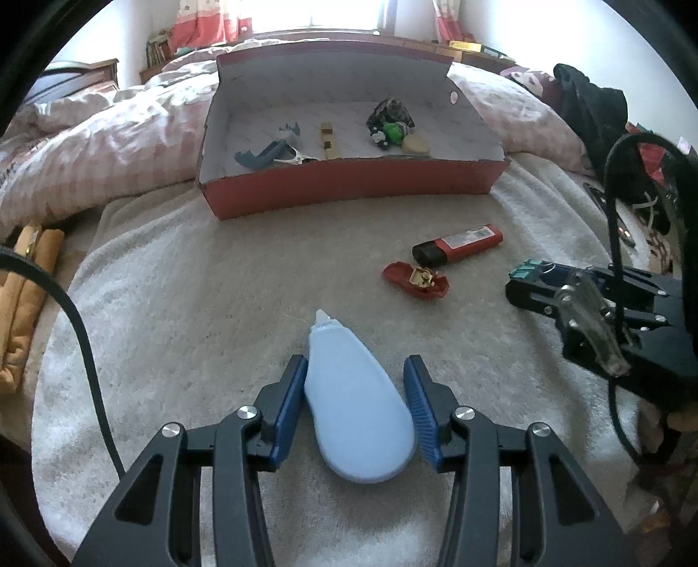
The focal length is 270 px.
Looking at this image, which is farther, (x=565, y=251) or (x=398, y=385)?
(x=565, y=251)

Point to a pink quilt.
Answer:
[87,144]

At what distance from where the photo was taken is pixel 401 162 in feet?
0.617

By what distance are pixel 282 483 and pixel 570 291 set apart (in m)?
0.178

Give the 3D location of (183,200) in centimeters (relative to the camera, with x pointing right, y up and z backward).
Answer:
(-17.7, 9.6, -22.5)

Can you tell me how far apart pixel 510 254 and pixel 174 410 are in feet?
0.820

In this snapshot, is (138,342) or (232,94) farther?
(232,94)

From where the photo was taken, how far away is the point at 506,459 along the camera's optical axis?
62 millimetres

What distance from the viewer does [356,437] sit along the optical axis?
0.299 feet

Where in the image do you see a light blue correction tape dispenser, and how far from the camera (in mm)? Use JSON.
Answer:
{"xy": [354, 415], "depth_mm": 97}

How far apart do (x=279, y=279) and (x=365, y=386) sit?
0.089 metres

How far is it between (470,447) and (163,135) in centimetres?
37.6

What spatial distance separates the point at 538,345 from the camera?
13.5cm

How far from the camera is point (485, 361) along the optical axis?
0.130 meters

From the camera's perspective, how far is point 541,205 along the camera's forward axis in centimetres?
24.1

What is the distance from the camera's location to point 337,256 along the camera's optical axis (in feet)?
0.575

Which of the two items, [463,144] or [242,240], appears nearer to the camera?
[242,240]

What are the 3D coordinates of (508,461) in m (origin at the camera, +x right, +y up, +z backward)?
(0.048, -0.053, -0.061)

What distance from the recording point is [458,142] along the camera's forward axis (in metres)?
0.273
